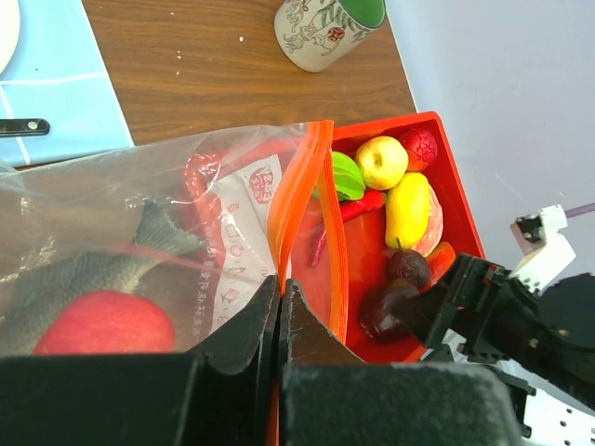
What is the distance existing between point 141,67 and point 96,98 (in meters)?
0.063

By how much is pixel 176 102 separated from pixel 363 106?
1.006 feet

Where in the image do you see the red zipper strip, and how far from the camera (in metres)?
[299,190], 0.135 metres

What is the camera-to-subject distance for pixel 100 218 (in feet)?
0.909

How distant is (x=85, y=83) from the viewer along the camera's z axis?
32.6 cm

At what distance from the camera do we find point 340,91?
0.550m

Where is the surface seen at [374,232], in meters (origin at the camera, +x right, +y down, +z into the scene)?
(0.104, 0.010, 0.534)

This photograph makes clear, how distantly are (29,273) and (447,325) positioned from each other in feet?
1.161

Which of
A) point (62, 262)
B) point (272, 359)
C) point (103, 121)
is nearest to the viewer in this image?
point (272, 359)

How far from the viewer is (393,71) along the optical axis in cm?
64.8

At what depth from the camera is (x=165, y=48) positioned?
1.264 feet

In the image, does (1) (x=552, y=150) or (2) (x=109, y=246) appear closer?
(2) (x=109, y=246)

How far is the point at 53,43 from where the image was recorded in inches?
12.43

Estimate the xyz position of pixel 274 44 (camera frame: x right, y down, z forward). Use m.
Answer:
(-0.039, -0.244, 0.483)

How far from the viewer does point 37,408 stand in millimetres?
31

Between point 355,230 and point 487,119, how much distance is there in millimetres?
351

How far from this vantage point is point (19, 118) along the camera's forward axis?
0.292 meters

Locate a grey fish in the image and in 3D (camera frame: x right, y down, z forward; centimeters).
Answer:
[79,277], at (-16.1, 3.7, 25.8)
